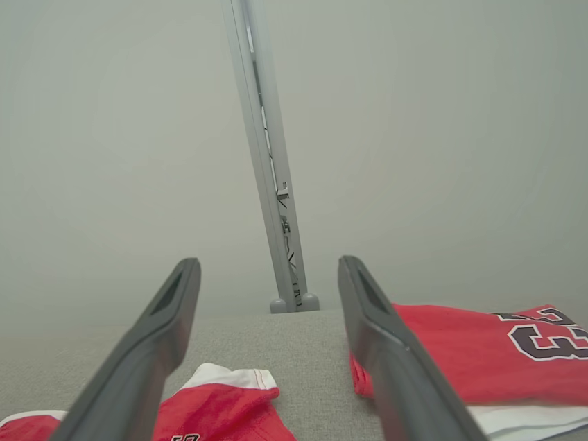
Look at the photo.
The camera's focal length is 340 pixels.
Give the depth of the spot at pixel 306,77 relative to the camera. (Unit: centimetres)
It's about 68.1 cm away.

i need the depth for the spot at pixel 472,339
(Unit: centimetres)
Estimated at 33.2 cm.

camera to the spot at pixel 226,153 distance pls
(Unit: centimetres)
Close to 71.8 cm.

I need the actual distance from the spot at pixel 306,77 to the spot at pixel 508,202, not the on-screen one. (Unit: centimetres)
Roughly 45.7 cm.

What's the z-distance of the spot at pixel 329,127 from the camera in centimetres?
Estimated at 69.7 cm.

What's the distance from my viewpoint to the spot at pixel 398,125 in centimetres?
It's about 68.0 cm away.

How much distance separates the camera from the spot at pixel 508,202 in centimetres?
68.5 cm from the camera.

